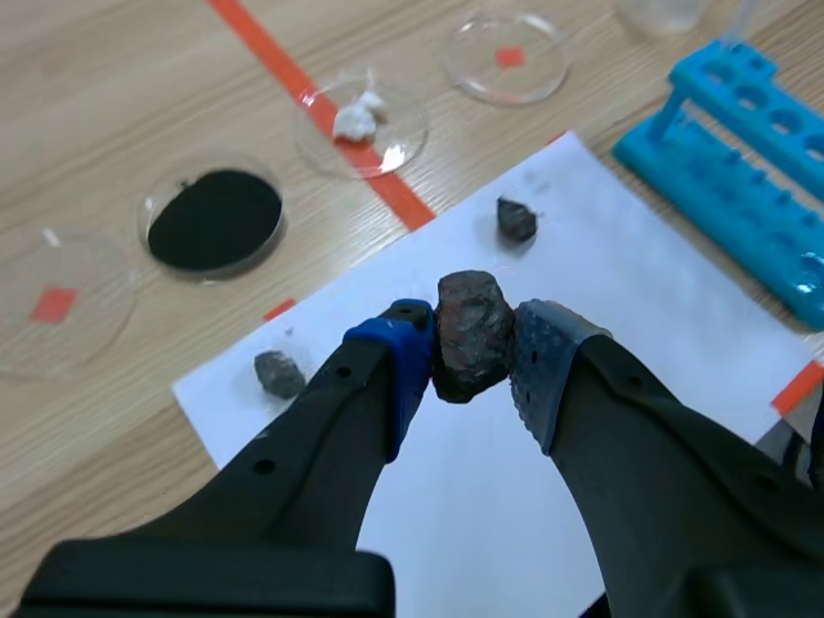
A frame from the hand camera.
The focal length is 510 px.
The breadth of the mineral is about 2 centimetres.
Along its longest axis, the mineral measures 4 centimetres.
Out of the smaller dark stone and the mineral, the one further from the camera is the smaller dark stone.
